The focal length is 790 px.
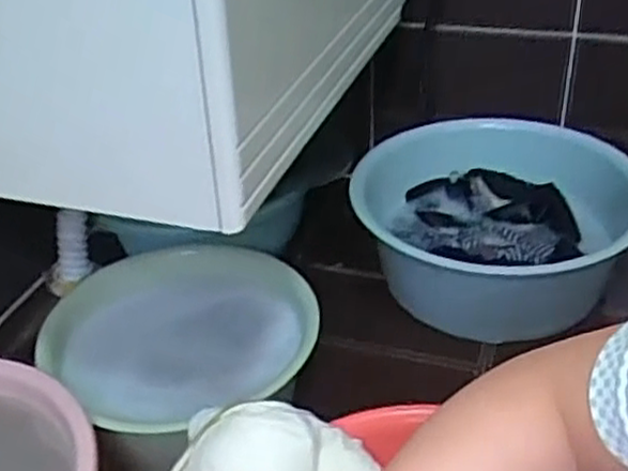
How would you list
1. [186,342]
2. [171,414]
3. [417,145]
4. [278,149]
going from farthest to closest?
[417,145]
[186,342]
[171,414]
[278,149]

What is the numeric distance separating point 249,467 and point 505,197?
0.66 m

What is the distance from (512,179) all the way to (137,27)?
2.309 feet

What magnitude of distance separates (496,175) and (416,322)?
0.990ft

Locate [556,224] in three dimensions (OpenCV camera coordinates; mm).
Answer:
(345, -16, 1127)

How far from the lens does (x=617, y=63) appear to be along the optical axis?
107.1 centimetres

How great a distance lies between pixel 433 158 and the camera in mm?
1193

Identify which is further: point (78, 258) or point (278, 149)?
point (78, 258)

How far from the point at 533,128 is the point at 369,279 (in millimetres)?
327

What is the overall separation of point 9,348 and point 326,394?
468 millimetres

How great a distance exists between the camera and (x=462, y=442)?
33.5cm

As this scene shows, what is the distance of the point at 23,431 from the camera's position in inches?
31.61

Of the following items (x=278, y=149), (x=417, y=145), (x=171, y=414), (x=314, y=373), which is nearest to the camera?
(x=278, y=149)

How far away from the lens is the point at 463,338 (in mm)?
1028

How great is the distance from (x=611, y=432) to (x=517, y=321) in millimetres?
698

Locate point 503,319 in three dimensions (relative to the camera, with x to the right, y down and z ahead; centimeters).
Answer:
(23.8, 10.6, 99.6)

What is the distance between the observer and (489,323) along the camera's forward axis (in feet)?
3.27

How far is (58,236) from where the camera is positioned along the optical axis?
1.00 meters

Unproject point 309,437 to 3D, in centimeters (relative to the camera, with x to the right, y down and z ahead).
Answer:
(-0.4, 17.7, 69.5)

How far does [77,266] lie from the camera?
1.04 m

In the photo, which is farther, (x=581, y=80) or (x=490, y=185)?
(x=490, y=185)

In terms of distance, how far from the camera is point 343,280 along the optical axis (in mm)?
1124

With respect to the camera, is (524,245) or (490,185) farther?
(490,185)
